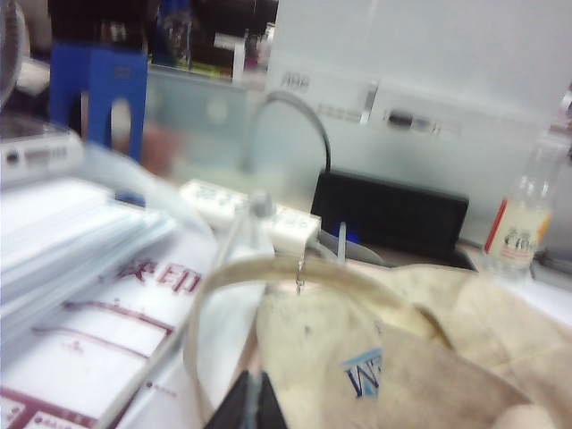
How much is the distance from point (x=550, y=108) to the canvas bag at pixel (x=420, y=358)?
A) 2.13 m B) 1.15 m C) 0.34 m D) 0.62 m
D
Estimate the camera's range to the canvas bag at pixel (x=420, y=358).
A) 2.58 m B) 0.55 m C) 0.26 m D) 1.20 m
C
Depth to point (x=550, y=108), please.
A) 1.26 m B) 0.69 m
B
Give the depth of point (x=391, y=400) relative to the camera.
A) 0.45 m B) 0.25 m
B
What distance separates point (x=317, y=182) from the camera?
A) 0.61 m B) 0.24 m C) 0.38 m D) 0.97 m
A
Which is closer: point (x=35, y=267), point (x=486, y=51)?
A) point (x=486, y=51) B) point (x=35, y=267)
B
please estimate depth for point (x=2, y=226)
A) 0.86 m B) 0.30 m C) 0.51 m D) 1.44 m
B
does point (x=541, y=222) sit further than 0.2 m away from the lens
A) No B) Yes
B
